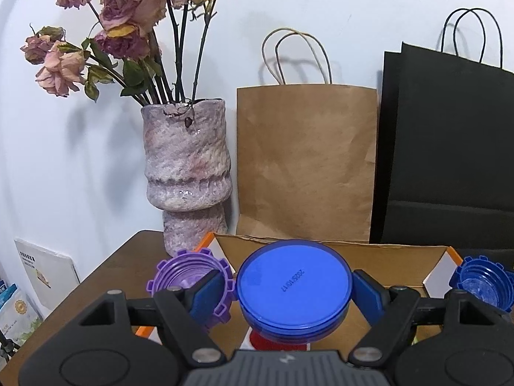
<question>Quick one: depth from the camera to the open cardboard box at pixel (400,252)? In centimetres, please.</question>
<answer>33.5 cm</answer>
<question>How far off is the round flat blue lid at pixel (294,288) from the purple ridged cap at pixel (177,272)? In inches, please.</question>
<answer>2.8 in</answer>
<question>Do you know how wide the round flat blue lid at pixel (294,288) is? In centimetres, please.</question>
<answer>6.0 cm</answer>
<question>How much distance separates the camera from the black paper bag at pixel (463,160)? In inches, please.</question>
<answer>11.8 in</answer>
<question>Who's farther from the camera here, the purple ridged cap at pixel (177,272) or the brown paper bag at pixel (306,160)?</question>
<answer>the brown paper bag</answer>
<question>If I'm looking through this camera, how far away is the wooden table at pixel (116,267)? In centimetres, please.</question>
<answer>37.1 cm</answer>
